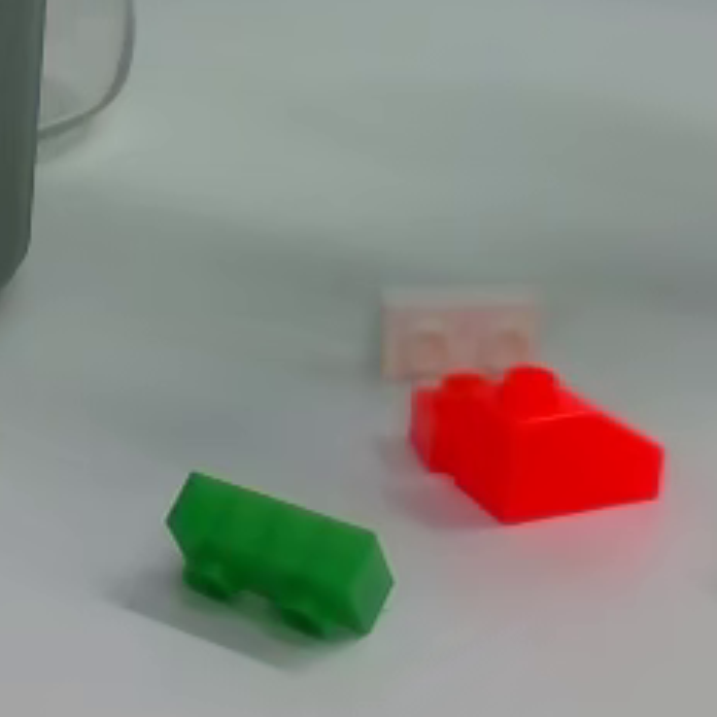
After a left-right flip of the image, is the green block at x=276, y=557 to the right or left of the bright red block at x=530, y=446? Answer: Right.
Zoomed in at the top of this image and scrolling down, which of the pale block at x=458, y=326 or the green block at x=276, y=557 comes into view first? Answer: The pale block.
Horizontally speaking, is the bright red block at x=530, y=446 between the green block at x=276, y=557 and the left edge of the image? Answer: No.
If the photo were flipped upside down, which of the bright red block at x=530, y=446 or the pale block at x=458, y=326 would end up nearer the top edge? Answer: The bright red block.
Scanning the photo bottom row first and moving up, which gets encountered later, the bright red block at x=530, y=446 or the green block at x=276, y=557? Answer: The bright red block.
